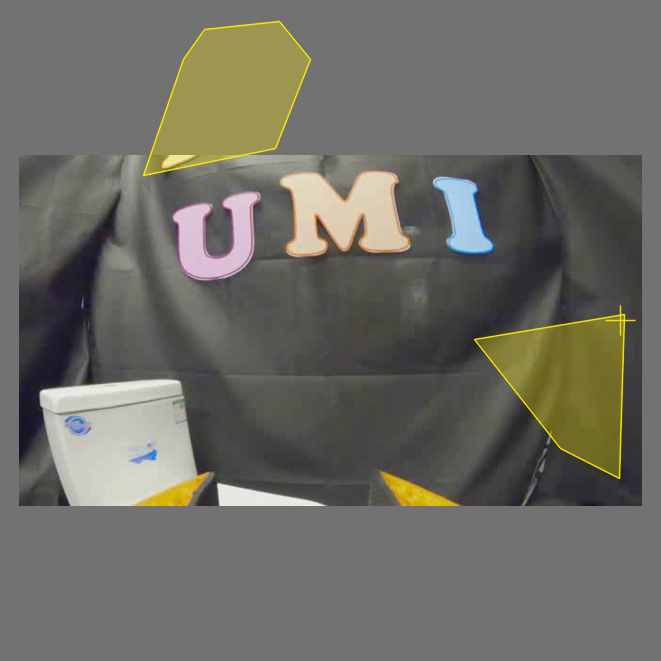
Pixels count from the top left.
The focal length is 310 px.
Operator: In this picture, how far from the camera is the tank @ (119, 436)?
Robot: 48.2 centimeters
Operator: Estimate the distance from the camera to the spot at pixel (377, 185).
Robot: 84.6 centimeters
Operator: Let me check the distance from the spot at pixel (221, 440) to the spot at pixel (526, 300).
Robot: 106.5 centimeters
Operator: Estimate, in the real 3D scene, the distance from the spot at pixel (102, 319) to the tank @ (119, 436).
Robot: 53.5 centimeters
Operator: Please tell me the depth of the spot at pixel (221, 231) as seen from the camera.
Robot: 86.5 centimeters
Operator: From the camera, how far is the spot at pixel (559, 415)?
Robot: 84.7 centimeters
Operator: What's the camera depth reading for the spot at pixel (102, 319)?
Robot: 80.4 centimeters
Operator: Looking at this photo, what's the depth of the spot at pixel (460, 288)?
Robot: 84.3 centimeters
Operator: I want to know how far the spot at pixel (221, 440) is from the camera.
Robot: 81.8 centimeters
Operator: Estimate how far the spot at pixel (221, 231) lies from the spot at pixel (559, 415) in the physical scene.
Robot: 133.9 centimeters
